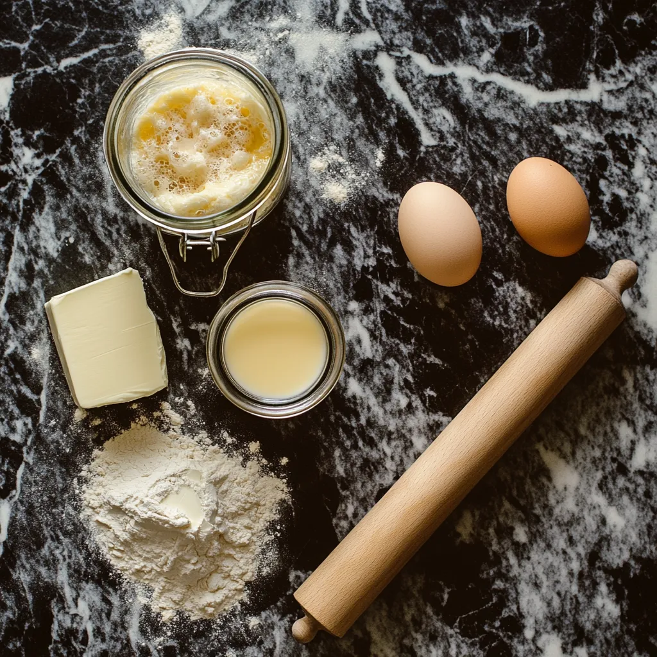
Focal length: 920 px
Does the gap between the lens and the pile of white flour at pixel (181, 517) exceed 80 cm? Reply YES or NO. -> NO
Not the pixel distance, the real one: how far is the spot at pixel (122, 102) from the wooden rolling pin at pixel (460, 455)? Reply in plain English. -> My estimate is 25.3 cm.
How far from the camera would you say the glass jar at pixel (136, 105) is? Reply in plain English. -> That's 48.1 cm.
How far back from the lens is the small glass bowl at pixel (285, 403)? Reply in plain English. -> Its depth is about 50.2 cm.
The pale brown egg at pixel (439, 234) — depth? Reply in plain English. -> The depth is 49.5 cm.
